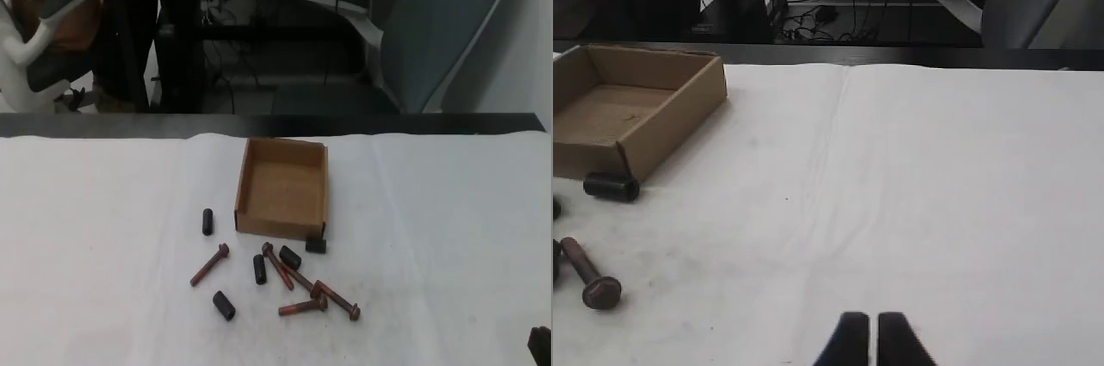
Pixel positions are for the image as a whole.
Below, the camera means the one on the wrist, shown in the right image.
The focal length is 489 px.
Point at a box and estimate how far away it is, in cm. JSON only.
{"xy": [674, 100], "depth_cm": 39.9}
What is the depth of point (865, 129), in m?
0.435
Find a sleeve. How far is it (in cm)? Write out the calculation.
Position in the image: (609, 186)
Opposite edges: (610, 200), (612, 174)
Span in the image = sqrt((612 - 610)^2 + (200 - 174)^2) = 26 px
Real span: about 1.9 cm
Distance = focal length * real span / span in the image = 489 * 1.9 / 26 = 35.7 cm
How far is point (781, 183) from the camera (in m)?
0.375
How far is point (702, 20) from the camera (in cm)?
163.4
